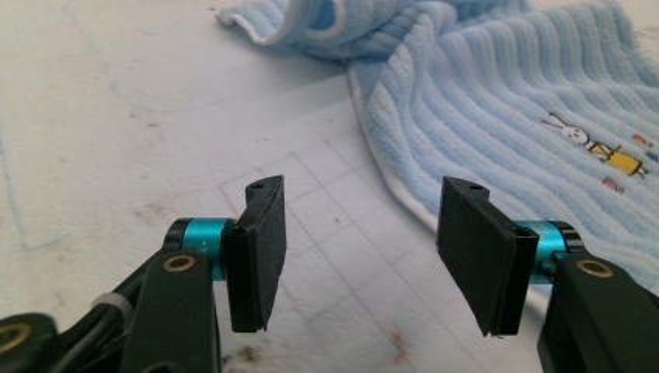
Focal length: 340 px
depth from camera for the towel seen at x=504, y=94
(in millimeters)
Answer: 219 mm
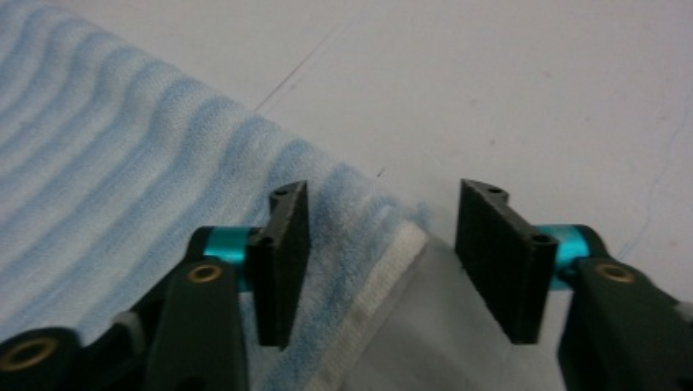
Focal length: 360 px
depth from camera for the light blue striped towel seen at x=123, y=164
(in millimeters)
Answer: 141 mm
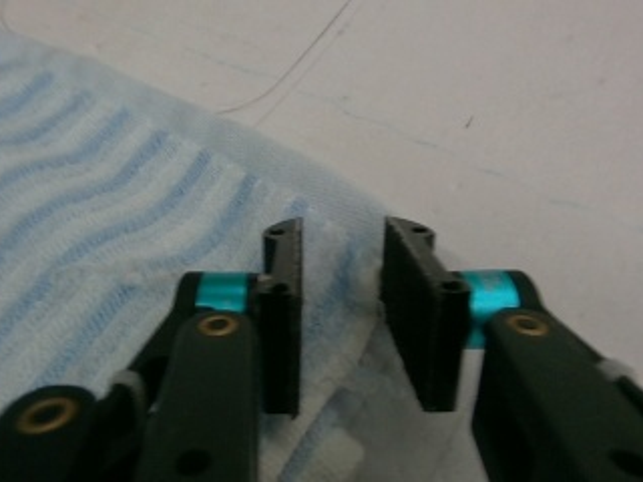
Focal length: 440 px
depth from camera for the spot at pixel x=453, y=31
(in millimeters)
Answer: 145 mm
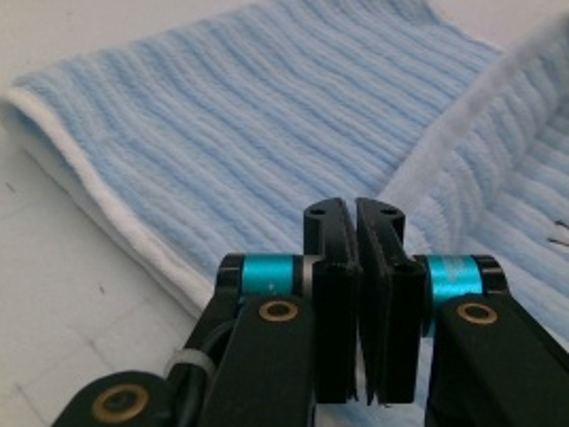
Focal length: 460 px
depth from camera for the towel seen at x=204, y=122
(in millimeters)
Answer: 209 mm
